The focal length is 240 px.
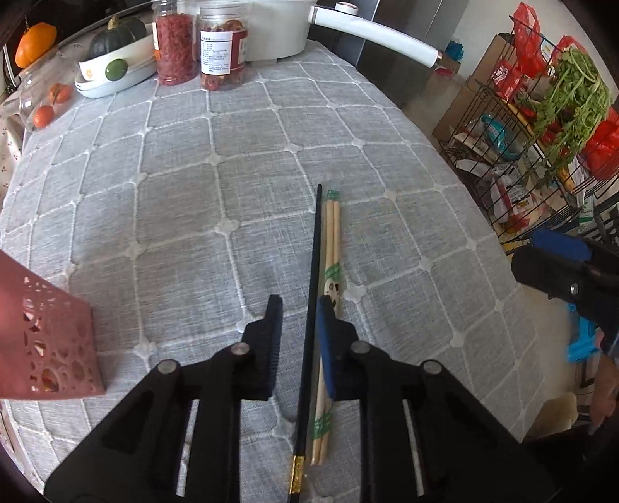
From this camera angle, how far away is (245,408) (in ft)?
0.370

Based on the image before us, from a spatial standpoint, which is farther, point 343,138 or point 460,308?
point 343,138

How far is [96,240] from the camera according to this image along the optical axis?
137 millimetres

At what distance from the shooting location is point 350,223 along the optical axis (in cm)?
18.1

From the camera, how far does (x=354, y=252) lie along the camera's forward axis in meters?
0.170

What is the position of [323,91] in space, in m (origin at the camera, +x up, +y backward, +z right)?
(0.198, -0.264, 0.032)

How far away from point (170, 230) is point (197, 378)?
0.120 meters

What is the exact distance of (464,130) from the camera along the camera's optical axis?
0.405 metres

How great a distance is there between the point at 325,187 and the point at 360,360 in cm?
15.0

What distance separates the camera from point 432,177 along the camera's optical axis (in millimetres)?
225

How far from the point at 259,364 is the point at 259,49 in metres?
0.358

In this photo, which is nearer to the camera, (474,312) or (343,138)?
(474,312)

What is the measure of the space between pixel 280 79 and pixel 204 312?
0.960ft

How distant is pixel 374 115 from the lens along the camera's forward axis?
258 millimetres

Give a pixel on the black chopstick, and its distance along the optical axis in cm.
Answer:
(315, 271), 15.6 cm

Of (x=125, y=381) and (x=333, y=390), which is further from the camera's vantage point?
(x=125, y=381)

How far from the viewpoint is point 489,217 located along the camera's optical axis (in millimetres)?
354

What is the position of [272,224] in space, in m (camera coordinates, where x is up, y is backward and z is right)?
(0.013, -0.170, -0.019)
